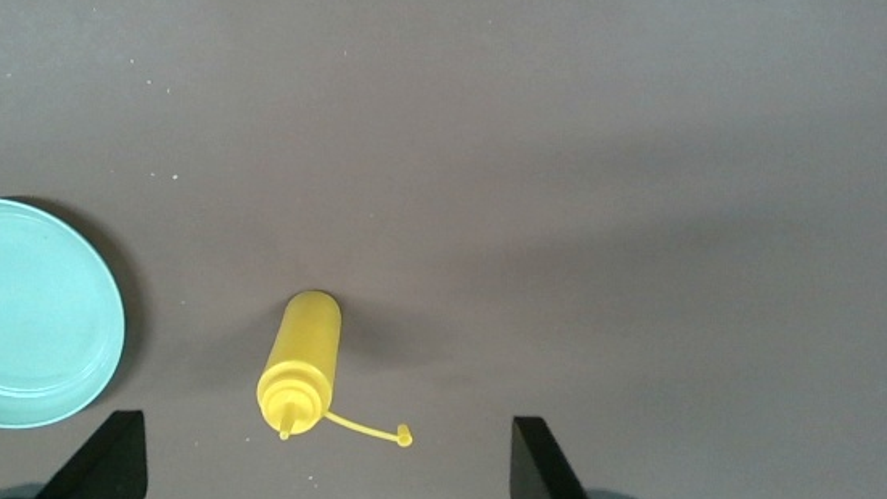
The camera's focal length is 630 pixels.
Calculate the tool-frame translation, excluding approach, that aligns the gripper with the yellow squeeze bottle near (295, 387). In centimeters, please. Left: 3.7 cm, down: 8.0 cm.
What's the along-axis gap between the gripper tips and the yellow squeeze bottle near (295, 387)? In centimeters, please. 21.1 cm.
